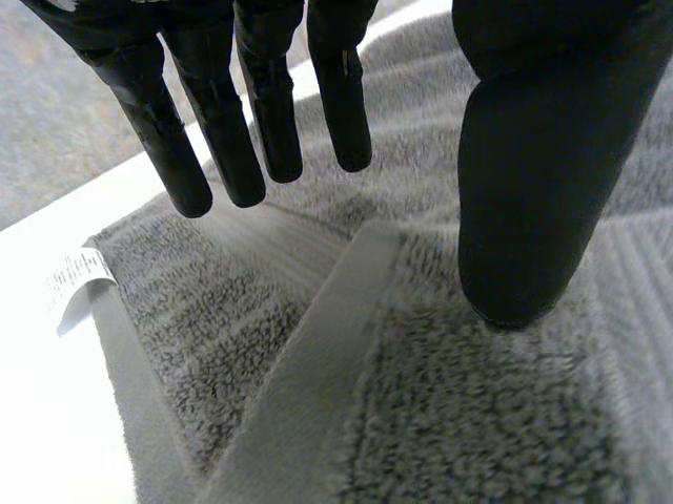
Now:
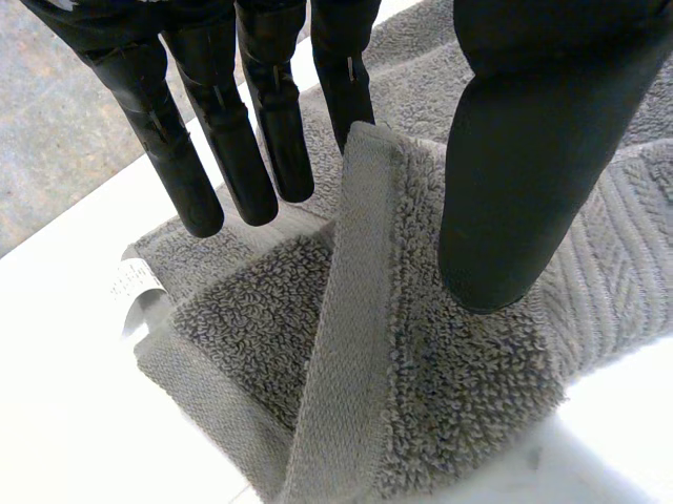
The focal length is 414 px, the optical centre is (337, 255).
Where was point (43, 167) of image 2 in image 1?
[15, 161]
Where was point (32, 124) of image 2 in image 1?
[7, 113]
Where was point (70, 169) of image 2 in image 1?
[46, 167]
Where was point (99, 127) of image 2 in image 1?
[83, 125]
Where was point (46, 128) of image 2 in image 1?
[23, 120]
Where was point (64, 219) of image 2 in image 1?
[31, 221]
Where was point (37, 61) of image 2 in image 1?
[21, 47]
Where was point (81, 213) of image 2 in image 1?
[50, 216]
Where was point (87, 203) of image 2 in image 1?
[60, 205]
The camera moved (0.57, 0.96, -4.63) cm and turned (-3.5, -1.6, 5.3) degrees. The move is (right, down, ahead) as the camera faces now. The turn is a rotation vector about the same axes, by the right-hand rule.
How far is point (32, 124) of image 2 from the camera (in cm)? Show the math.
In image 1: (7, 113)
Lens distortion: small
With the camera's turn undone = (7, 113) rotated by (3.5, 1.6, -5.3) degrees = (6, 119)
Disparity in x = 6 − 32 = -26 px
Pixels from centre = 6 − 337 = -331 px
Depth = (focal length × move right − pixels from centre × move ahead) / disparity = (414 × 0.57 − (-331) × (-4.63)) / (-26) = (235.98 − 1532.53) / (-26) = -1296.55 / (-26) = 49.9 cm
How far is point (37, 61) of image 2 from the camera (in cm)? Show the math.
In image 1: (21, 47)
Lens distortion: small
With the camera's turn undone = (21, 47) rotated by (3.5, 1.6, -5.3) degrees = (11, 50)
Disparity in x = 11 − 37 = -26 px
Pixels from centre = 11 − 337 = -326 px
Depth = (focal length × move right − pixels from centre × move ahead) / disparity = (414 × 0.57 − (-326) × (-4.63)) / (-26) = (235.98 − 1509.38) / (-26) = -1273.4 / (-26) = 49.0 cm
